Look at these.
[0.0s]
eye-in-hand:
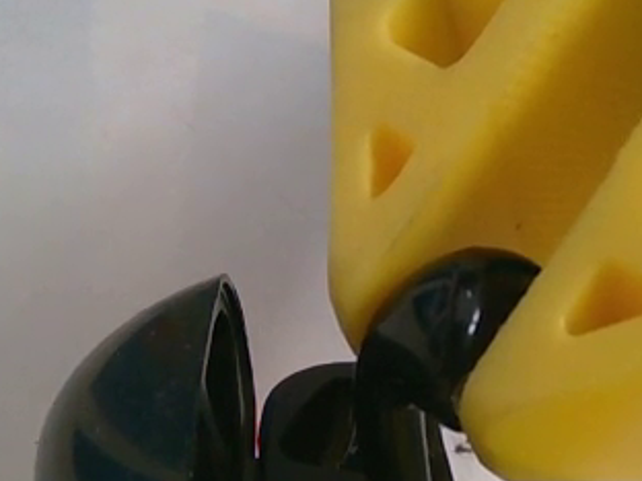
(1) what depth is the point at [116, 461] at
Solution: About 71 mm.
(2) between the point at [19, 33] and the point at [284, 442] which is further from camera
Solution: The point at [19, 33].
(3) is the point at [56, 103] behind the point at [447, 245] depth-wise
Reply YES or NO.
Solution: YES.
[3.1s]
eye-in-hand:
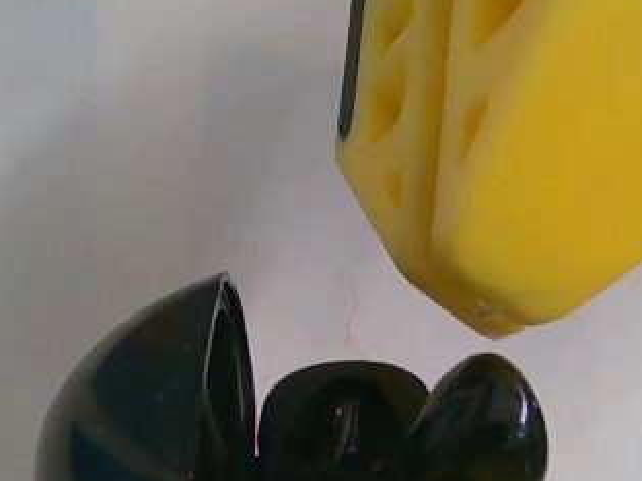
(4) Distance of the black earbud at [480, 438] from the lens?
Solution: About 74 mm.
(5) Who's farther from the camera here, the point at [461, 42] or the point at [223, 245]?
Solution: The point at [223, 245].
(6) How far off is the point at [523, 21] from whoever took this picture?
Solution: About 74 mm.
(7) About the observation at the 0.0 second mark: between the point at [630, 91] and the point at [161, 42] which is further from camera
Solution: The point at [161, 42].
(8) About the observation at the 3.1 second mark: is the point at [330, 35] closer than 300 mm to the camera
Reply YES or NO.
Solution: NO.
